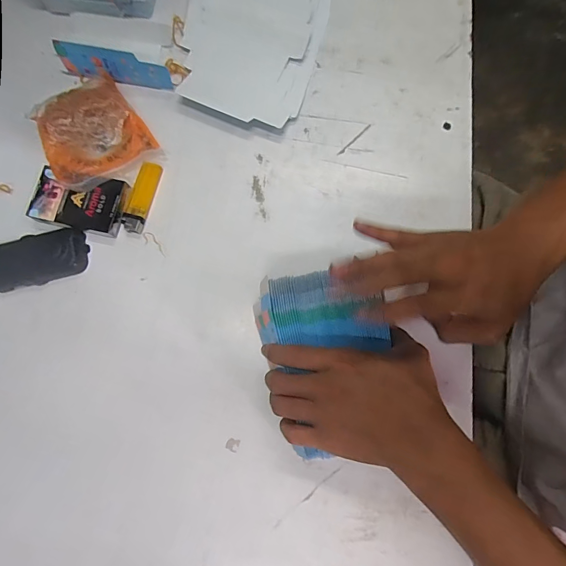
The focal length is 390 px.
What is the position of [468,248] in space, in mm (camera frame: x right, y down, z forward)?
(143, -27, 298)

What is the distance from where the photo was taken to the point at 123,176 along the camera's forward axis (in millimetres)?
426

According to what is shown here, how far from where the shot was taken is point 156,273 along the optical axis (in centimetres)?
42.2

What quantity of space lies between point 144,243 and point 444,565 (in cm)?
43.1

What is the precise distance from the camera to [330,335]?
339 millimetres

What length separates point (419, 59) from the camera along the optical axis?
44.9 cm

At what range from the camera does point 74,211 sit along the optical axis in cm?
42.0

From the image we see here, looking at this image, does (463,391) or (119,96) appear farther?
(119,96)

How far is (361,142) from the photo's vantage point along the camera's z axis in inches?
17.17

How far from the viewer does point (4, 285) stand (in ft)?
1.37

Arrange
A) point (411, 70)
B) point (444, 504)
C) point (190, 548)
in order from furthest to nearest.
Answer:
point (411, 70), point (190, 548), point (444, 504)

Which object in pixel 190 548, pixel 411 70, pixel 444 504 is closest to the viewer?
pixel 444 504

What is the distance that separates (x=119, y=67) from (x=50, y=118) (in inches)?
3.76

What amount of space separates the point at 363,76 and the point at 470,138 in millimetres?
140

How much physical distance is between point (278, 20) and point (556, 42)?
112.9 centimetres

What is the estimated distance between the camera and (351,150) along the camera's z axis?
1.427 ft

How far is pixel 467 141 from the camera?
0.42 metres

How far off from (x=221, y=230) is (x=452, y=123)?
0.28 meters

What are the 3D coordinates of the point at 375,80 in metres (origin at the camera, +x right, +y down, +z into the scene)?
(0.107, -0.234, 0.447)

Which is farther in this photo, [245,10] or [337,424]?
[245,10]

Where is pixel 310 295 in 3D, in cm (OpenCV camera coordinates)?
(2.5, 1.1, 35.0)

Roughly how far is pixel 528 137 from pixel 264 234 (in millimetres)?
1073

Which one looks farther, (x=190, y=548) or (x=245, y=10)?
(x=245, y=10)
